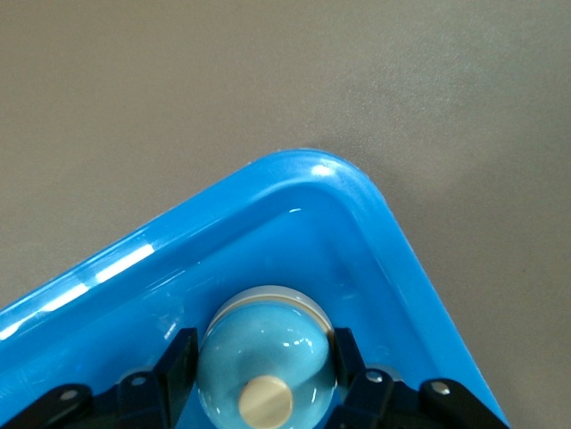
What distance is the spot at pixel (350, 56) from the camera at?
162 millimeters
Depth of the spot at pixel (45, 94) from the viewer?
167 millimeters
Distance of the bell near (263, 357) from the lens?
125 millimeters
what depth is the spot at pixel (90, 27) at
165 millimeters
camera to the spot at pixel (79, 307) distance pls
145 millimeters
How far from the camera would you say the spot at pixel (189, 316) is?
163 millimeters
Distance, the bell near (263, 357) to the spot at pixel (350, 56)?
137 millimeters
